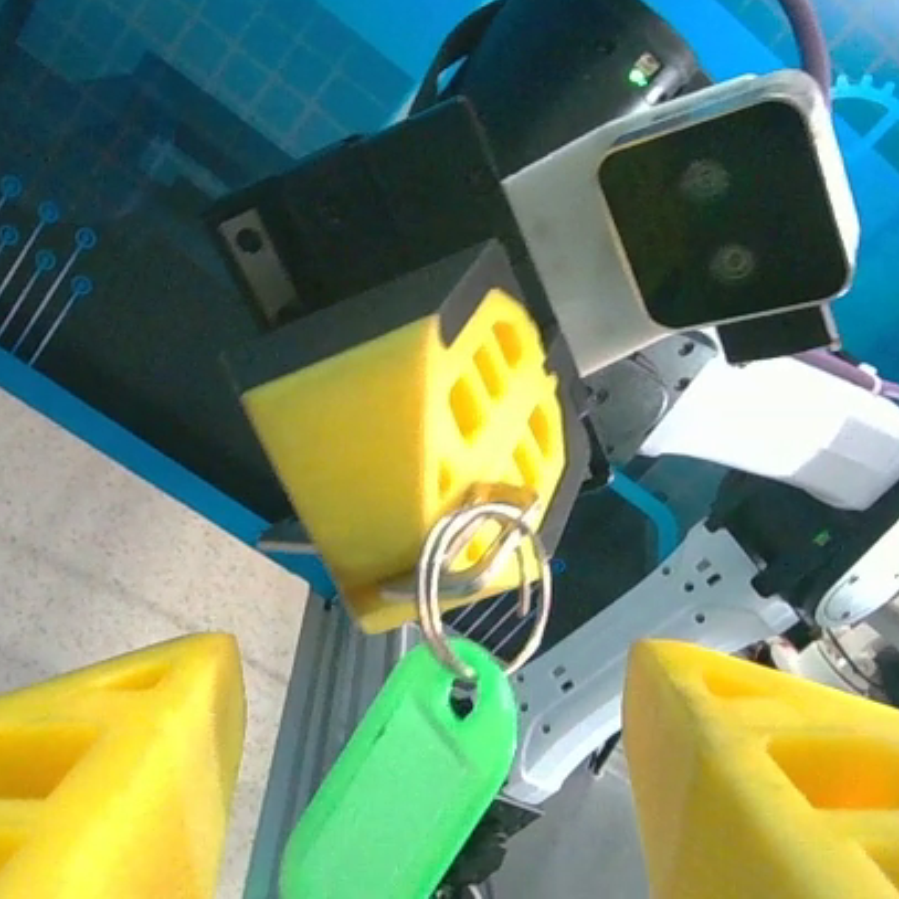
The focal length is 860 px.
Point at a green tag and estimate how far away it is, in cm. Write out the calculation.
Location: (416, 776)
Endpoints: (345, 749), (471, 827)
Apparent span = sqrt((471 - 345)**2 + (827 - 749)**2) = 148 px
Physical span ~ 1.9 cm
Distance from the camera = focal length * physical span / apparent span = 860 * 1.9 / 148 = 11.0 cm
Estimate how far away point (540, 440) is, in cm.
16.4
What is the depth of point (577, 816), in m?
0.772
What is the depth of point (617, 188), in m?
0.173
